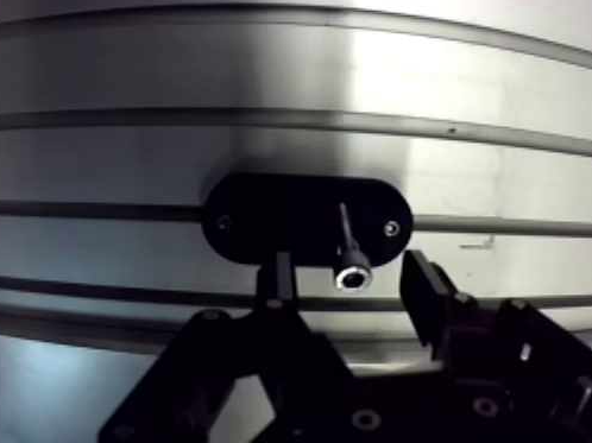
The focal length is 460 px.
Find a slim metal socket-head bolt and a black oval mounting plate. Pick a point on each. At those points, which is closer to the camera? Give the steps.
Slim metal socket-head bolt: at (347, 240), depth ~ 19.7 cm
Black oval mounting plate: at (279, 222), depth ~ 21.8 cm
Comparison: 19.7 < 21.8
Answer: slim metal socket-head bolt
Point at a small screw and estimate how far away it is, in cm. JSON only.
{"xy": [225, 220], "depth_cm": 21.8}
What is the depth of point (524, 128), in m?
0.208
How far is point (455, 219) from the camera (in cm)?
23.0
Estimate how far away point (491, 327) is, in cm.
12.0
